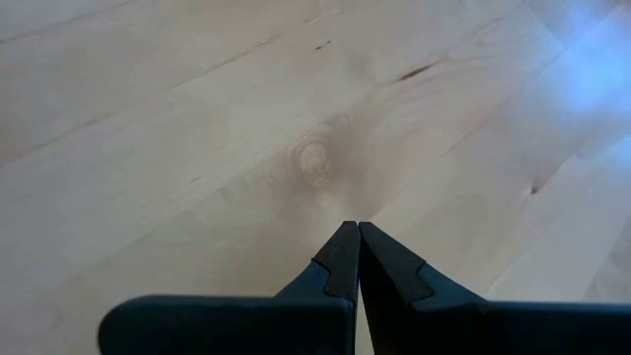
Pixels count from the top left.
**What depth does the camera see point (308, 20) at?**
0.165 metres

**Find the distance between point (375, 32) and the camera.**
0.175 metres

**Give me the range from the camera to point (494, 216).**
0.156 metres

**Say which is nearer to the lens: point (347, 32) or point (215, 191).**
Point (215, 191)

**How far away does point (194, 140) sit from the point where this was shot?**
0.129 metres

